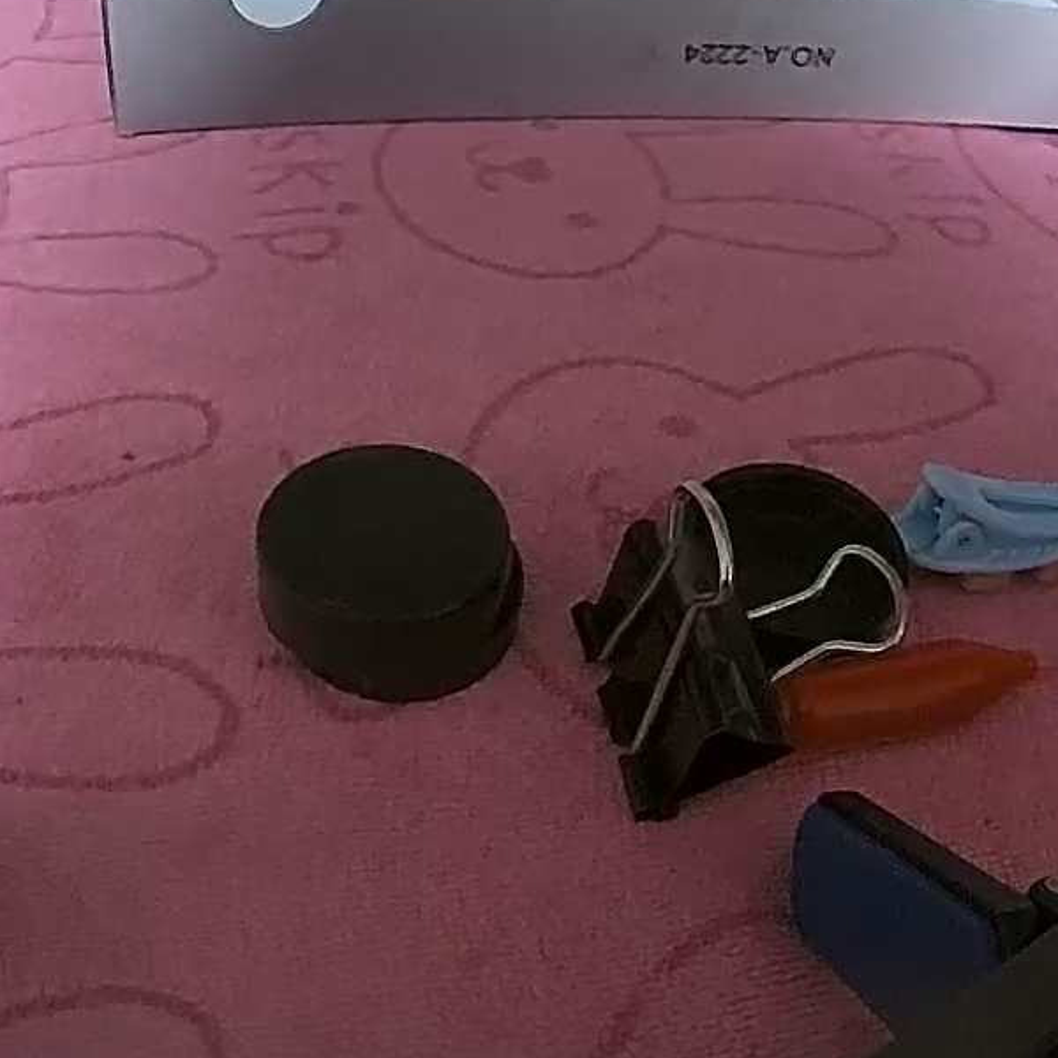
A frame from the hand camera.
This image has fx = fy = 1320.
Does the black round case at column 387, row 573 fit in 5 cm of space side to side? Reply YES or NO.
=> YES
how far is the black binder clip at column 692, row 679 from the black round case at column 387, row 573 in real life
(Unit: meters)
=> The straight-line distance between the black round case at column 387, row 573 and the black binder clip at column 692, row 679 is 0.041 m.
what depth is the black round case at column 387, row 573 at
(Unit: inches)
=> Looking through the camera, the black round case at column 387, row 573 is about 6.7 in away.
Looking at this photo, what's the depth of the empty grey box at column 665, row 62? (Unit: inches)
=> The empty grey box at column 665, row 62 is at a depth of 11.3 in.
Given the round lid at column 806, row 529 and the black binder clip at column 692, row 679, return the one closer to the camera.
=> Of the two, the round lid at column 806, row 529 and the black binder clip at column 692, row 679, the one nearest the camera is the black binder clip.
